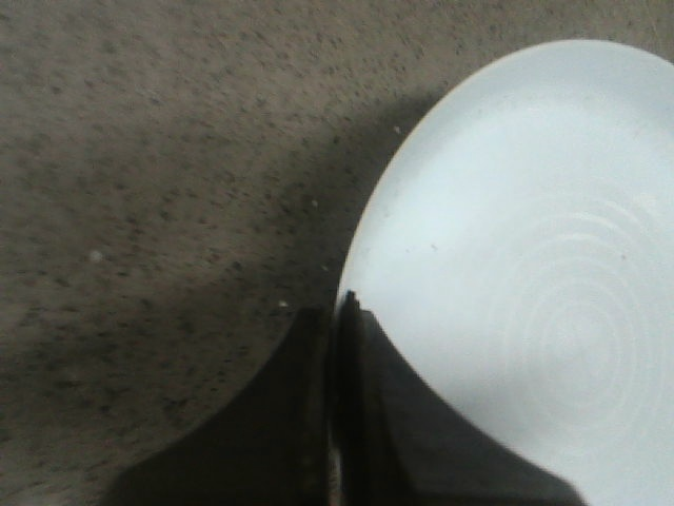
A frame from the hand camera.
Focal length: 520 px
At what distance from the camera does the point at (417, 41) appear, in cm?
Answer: The camera is 23.4 cm from the point at (417, 41).
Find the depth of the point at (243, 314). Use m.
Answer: It's about 0.179 m away.
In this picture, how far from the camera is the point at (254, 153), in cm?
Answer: The depth is 19.5 cm.
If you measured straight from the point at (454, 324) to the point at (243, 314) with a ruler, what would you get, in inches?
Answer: Roughly 2.8 in.
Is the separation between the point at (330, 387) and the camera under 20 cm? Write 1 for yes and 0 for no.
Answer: 1
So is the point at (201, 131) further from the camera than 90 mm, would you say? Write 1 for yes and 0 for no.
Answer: 1
